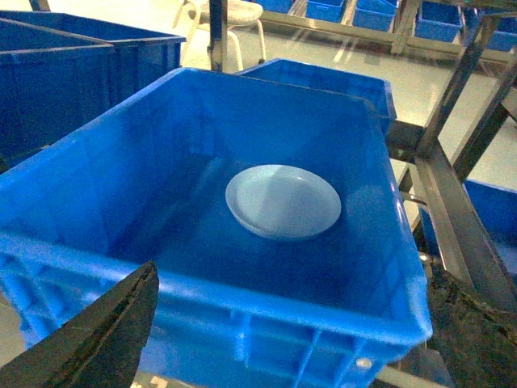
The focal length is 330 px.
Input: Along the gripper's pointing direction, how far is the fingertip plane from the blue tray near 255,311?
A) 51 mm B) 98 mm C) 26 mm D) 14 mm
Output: A
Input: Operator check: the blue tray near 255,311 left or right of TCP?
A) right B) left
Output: B
